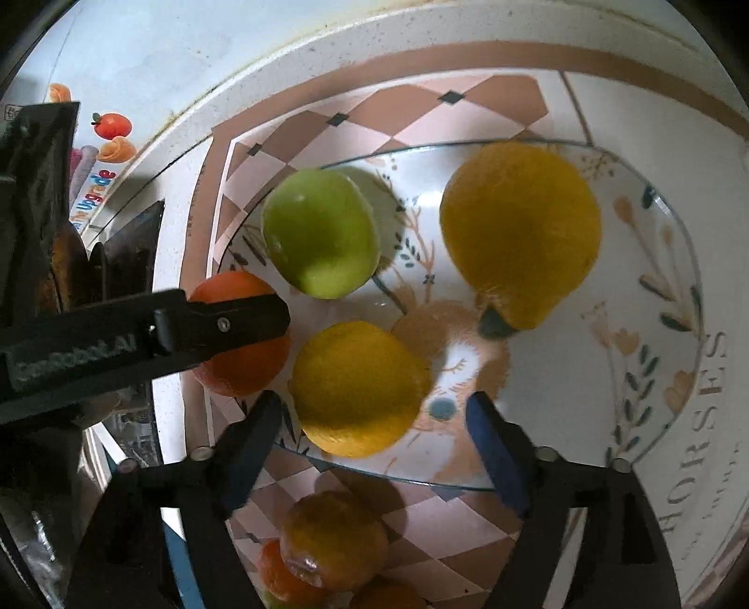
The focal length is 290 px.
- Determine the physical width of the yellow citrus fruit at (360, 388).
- 5.2 centimeters
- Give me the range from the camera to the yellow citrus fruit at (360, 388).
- 9.9 centimeters
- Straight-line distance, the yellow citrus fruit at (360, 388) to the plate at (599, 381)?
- 11.1 centimeters
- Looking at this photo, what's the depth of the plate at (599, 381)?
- 10.3 centimeters
